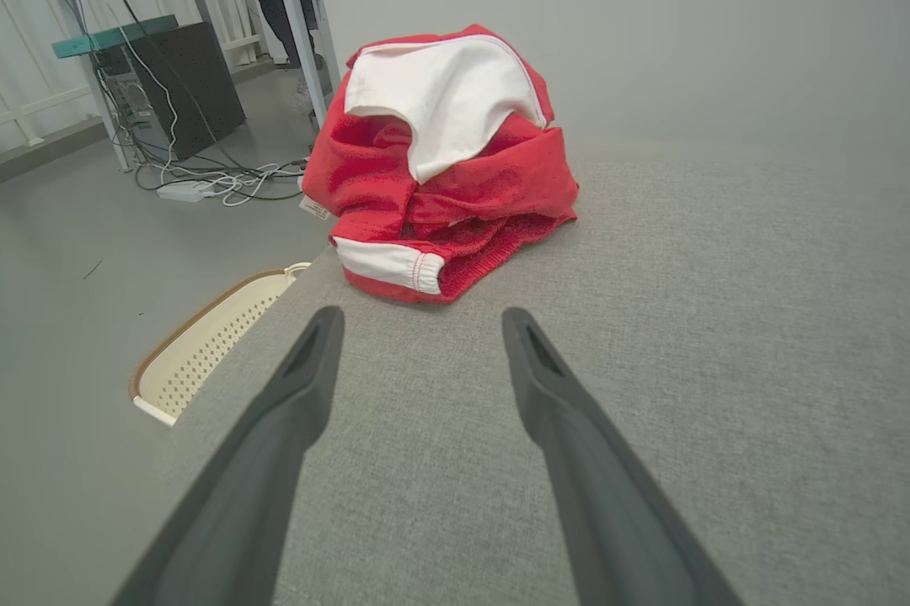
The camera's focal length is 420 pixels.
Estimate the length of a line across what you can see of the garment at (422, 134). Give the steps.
Physical span ≈ 17.5 cm
Endpoints: (377, 42), (490, 270)
Span in pixels = √((490 - 377)² + (270 - 42)²) = 254 px
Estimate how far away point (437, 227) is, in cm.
27.7
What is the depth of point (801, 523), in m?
0.145
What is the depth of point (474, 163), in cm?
24.6
